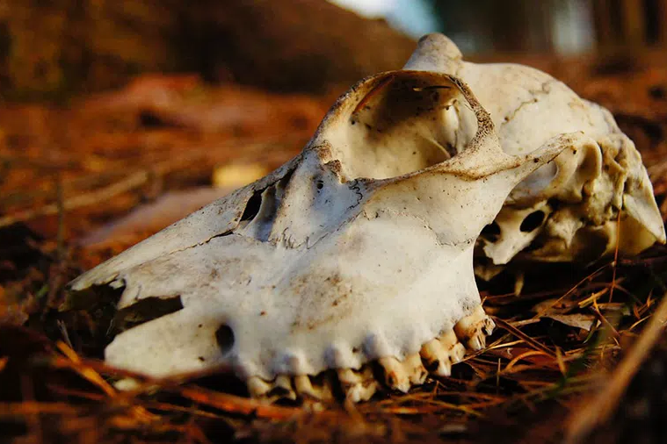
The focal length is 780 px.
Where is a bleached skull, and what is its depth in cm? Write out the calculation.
Location: (333, 252)
Edge pixels: (118, 365), (565, 142)
Size in the image = √((565 - 118)² + (365 - 142)²) = 500 px
Actual size ≈ 12.5 cm
Depth = focal length × actual size / size in the image = 780 × 12.5 / 500 = 19.5 cm
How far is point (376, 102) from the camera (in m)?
0.23
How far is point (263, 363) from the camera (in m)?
0.18
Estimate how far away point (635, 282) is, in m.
0.24
